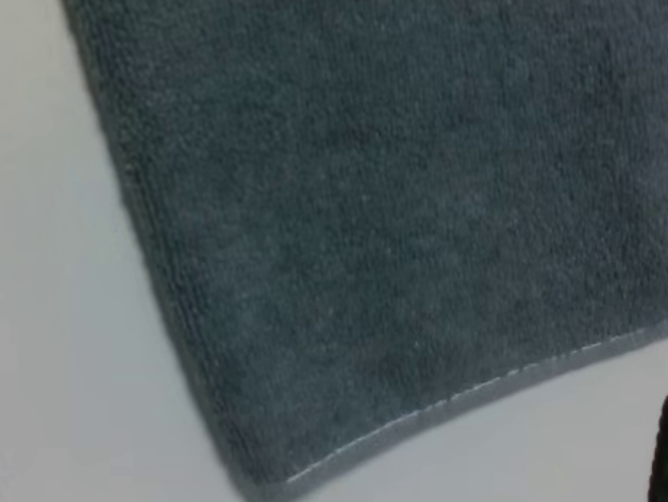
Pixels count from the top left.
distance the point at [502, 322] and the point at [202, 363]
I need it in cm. Around 8.8 centimeters
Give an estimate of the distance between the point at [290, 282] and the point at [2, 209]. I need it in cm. Around 7.6 centimeters
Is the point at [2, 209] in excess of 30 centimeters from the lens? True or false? False
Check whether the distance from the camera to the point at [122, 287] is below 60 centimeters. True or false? True
